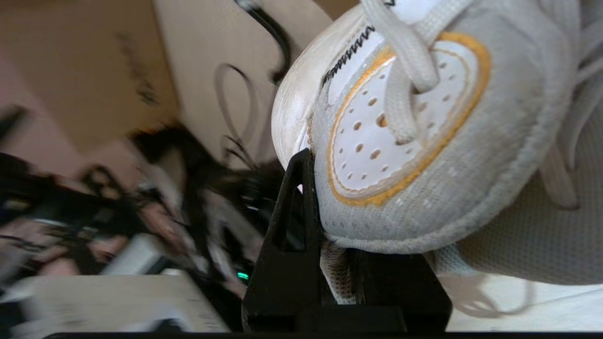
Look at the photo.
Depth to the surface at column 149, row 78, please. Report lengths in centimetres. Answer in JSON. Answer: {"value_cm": 110.7}
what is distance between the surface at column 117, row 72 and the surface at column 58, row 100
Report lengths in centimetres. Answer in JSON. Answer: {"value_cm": 19.3}
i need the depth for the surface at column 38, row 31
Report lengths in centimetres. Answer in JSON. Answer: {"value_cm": 79.6}
